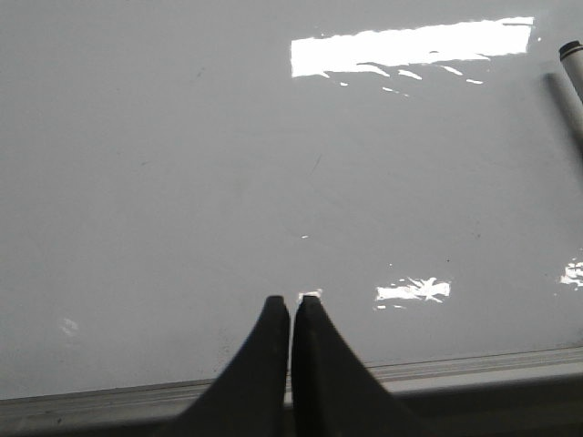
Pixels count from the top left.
Q1. So how far away from us is the board at pixel (227, 163) in this picture? Use a full sentence.
A1. The photo places the board at pixel (227, 163) at a depth of 11.4 inches.

Q2. Please report the left/right offset of the board at pixel (227, 163) from the gripper. Use a full sentence.
A2. The TCP must translate sideways to align with the board at pixel (227, 163), by 1.5 inches left.

